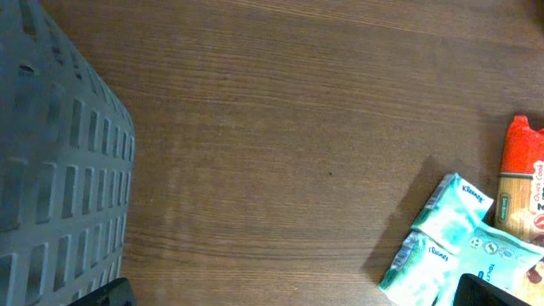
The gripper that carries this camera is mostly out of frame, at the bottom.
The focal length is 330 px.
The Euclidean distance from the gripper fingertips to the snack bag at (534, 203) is 379 millimetres.
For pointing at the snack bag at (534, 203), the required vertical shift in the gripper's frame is down.
